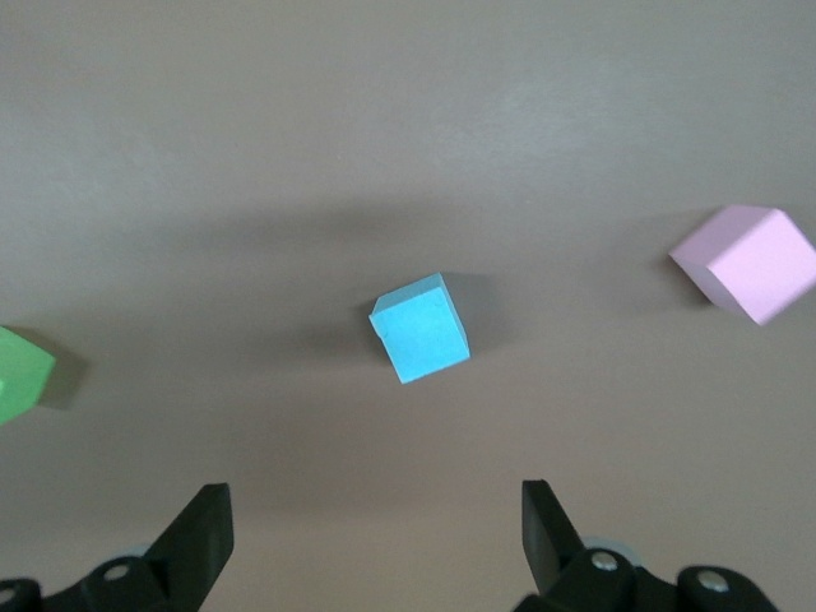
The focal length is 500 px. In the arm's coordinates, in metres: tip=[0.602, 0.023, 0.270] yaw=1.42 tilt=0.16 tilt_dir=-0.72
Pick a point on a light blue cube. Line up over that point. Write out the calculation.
Light blue cube: pixel (421, 329)
Spot straight below the gripper: (418, 315)
Error right in the image ≈ 0.002 m
Error up in the image ≈ -0.012 m
Image right, in the arm's axes = (cos(yaw), sin(yaw)) = (cos(1.42), sin(1.42)) = (0.150, 0.989)
Image up, in the arm's axes = (-sin(yaw), cos(yaw)) = (-0.989, 0.150)
Move = error right · image right + error up · image up = 0.002 · (0.150, 0.989) + (-0.012) · (-0.989, 0.150) = (0.012, 0.000) m
Goal = tip + move = (0.602, 0.023) + (0.012, 0.000) = (0.614, 0.023) m
Distance to move = √(0.012² + 0.000²) = 0.012 m
Already lined up (within 0.02 m)? 0.012 < 0.02, so yes
